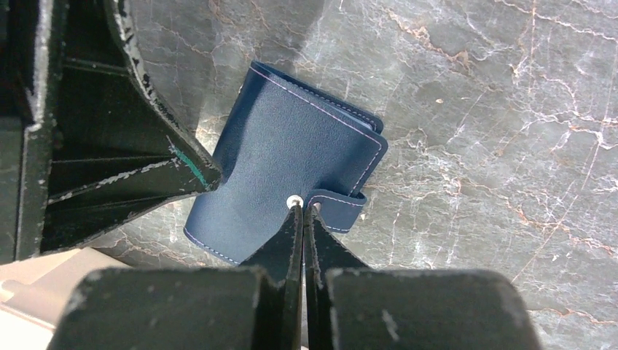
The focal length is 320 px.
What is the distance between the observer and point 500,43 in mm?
151

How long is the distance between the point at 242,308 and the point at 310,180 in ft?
0.424

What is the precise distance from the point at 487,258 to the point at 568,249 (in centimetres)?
4.6

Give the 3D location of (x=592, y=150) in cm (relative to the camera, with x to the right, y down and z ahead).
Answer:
(15.0, -1.4, 16.5)

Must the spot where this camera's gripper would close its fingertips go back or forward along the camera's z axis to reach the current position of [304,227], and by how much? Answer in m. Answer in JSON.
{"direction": "back", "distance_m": 0.036}

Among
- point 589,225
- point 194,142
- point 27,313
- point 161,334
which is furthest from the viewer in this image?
point 589,225

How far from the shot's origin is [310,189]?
0.532 ft

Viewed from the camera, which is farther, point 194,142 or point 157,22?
point 157,22

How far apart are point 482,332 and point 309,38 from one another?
15.2 cm

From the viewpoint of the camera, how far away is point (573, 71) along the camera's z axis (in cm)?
15.3

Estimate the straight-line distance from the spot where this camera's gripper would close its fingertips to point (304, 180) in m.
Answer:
0.019

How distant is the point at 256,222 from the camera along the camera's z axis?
6.74 inches

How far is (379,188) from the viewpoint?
180 millimetres

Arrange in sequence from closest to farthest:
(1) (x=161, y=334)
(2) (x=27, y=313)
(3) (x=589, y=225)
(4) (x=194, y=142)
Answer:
1. (1) (x=161, y=334)
2. (4) (x=194, y=142)
3. (2) (x=27, y=313)
4. (3) (x=589, y=225)

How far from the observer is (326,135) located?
6.02 inches

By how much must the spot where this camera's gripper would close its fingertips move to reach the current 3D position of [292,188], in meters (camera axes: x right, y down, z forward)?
(-0.006, -0.010, 0.014)

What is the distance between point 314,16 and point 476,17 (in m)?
0.077

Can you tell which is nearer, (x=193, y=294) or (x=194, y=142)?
(x=193, y=294)

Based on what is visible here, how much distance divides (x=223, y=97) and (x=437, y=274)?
0.510ft

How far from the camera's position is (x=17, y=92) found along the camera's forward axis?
0.238ft

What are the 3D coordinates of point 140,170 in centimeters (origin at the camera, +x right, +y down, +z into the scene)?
(-6.3, -0.2, 11.8)

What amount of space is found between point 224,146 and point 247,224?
0.144ft

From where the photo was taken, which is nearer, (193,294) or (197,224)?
(193,294)

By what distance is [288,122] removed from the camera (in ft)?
0.505

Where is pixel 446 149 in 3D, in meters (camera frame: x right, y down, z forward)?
(0.075, -0.015, 0.170)

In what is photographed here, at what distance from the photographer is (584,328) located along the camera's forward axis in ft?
0.664

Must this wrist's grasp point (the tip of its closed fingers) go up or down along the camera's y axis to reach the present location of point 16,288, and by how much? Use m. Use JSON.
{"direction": "down", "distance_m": 0.040}
